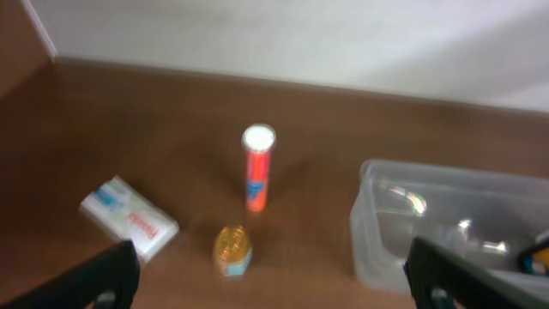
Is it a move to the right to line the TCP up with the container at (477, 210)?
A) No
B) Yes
B
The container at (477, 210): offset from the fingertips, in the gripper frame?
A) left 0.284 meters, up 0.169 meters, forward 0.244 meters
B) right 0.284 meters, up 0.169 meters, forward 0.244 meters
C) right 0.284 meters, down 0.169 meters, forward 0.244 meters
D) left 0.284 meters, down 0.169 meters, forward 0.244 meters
C
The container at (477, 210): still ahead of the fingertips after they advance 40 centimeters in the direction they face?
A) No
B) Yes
A
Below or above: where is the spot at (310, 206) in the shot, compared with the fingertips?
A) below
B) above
B
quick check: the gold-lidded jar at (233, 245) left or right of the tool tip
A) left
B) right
A
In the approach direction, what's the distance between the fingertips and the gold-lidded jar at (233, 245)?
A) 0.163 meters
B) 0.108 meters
A
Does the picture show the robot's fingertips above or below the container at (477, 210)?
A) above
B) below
B
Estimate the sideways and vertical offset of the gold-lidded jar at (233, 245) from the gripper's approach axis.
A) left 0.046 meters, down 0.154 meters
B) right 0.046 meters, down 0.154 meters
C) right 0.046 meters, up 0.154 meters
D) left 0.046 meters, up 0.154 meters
A
